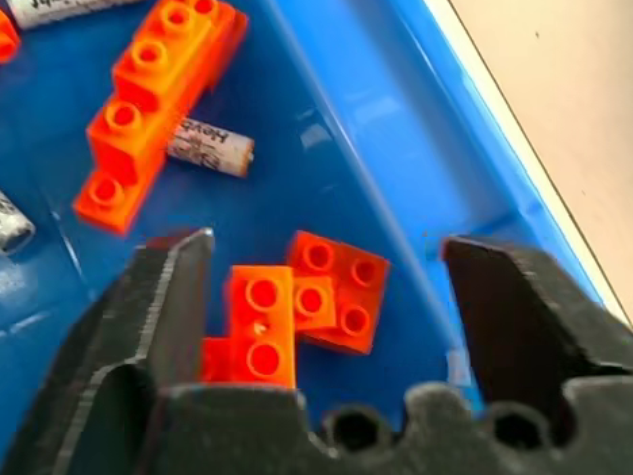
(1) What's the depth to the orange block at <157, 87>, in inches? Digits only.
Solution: 6.1
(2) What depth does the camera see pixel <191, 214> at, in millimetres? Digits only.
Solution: 177
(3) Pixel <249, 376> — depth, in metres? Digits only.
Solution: 0.139
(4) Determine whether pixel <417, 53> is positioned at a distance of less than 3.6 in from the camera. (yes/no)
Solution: no
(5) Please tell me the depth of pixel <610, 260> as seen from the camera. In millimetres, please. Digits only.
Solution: 215
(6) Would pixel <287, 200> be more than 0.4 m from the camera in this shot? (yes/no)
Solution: no
